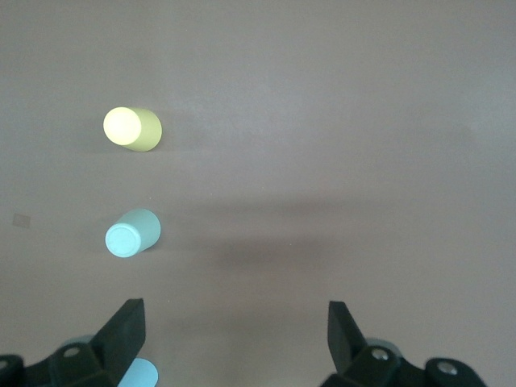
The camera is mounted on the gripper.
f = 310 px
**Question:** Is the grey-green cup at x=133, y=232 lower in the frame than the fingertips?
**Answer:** no

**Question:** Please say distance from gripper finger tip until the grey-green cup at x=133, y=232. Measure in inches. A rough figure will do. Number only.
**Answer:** 15

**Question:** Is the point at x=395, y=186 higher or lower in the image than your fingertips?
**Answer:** higher

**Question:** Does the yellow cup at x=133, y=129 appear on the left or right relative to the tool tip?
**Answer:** left

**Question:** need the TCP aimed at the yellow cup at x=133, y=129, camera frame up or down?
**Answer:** up

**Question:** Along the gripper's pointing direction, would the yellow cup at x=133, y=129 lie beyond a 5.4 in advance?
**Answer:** yes

